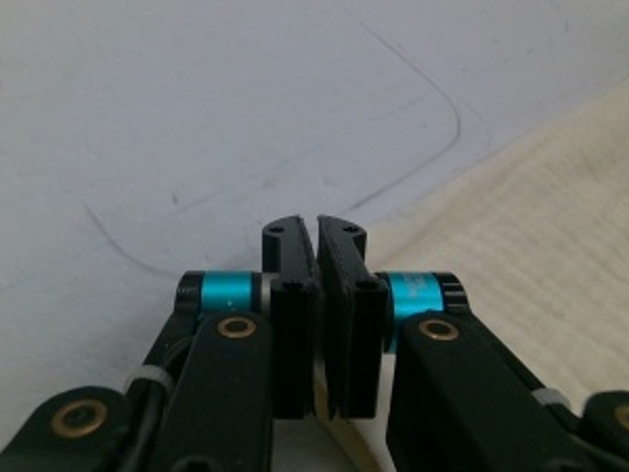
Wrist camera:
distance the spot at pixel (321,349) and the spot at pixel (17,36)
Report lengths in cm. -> Roughly 15.5 centimeters in a straight line.
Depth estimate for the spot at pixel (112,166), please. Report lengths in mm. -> The camera is 130 millimeters from the spot at pixel (112,166).
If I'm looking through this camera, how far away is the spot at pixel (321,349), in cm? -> 9.0 centimeters.
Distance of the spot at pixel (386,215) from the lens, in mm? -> 148 millimeters, roughly.
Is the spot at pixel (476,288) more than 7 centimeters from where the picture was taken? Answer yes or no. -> yes
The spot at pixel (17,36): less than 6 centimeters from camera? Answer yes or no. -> no
